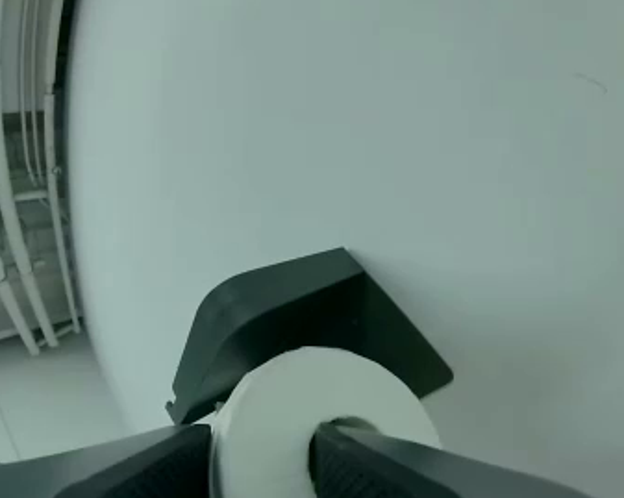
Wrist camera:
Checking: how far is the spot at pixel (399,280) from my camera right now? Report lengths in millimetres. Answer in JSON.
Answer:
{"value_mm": 164}
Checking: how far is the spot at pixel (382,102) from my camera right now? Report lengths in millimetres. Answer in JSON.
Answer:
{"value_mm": 154}
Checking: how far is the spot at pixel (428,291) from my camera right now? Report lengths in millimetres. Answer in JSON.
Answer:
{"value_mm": 153}
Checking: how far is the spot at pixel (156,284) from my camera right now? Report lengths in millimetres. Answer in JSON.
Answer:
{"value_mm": 422}
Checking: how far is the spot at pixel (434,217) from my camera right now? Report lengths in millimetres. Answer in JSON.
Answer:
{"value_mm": 147}
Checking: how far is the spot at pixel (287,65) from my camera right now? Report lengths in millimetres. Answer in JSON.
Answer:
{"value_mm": 188}
